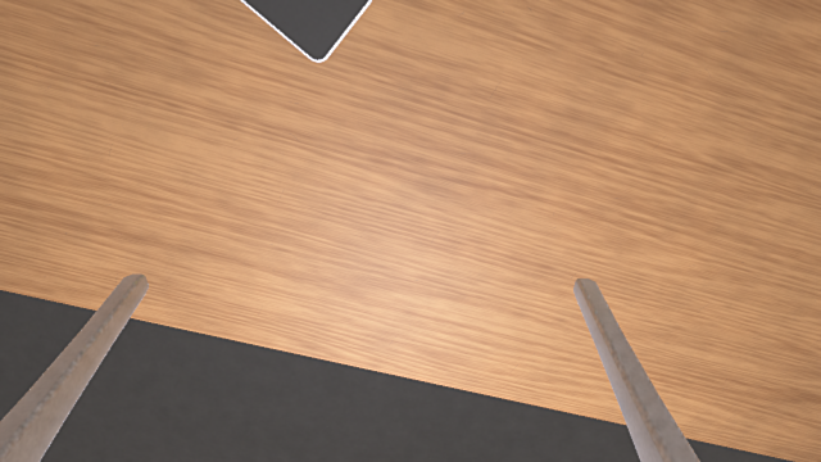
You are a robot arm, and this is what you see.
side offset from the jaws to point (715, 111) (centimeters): 26.4 to the right
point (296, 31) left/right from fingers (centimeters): 7.3 to the left
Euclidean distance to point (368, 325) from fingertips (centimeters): 44.1
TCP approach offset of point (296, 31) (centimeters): 29.6
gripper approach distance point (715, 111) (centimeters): 29.6
